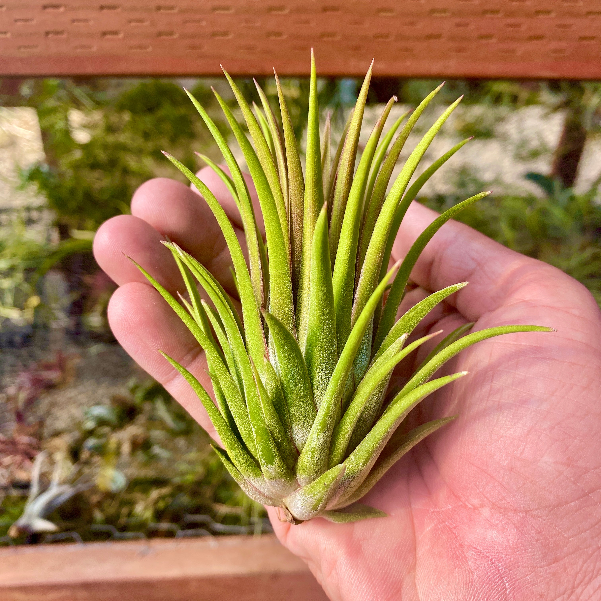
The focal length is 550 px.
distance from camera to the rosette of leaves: 5.4 in.
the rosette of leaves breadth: 4.7 in.
